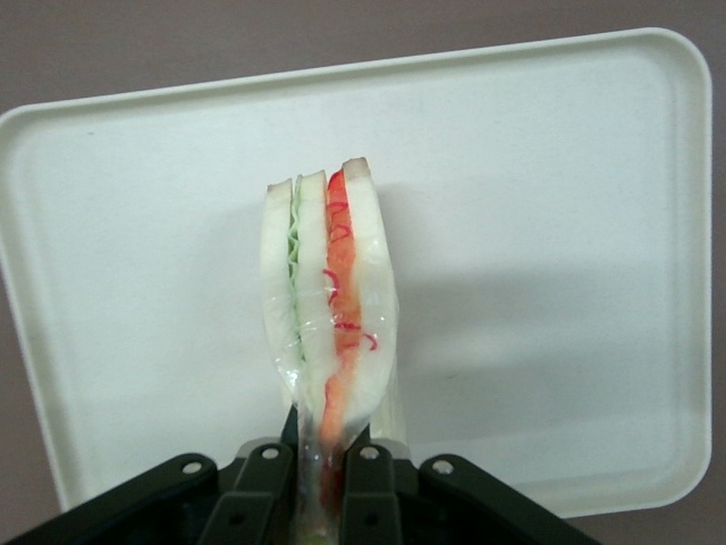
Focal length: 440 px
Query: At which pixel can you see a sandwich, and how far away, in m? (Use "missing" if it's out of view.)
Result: (327, 298), 0.14m
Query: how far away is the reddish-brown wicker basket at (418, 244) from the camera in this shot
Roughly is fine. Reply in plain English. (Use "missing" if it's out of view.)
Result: missing
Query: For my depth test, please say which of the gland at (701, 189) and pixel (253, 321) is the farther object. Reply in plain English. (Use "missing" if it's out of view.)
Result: missing
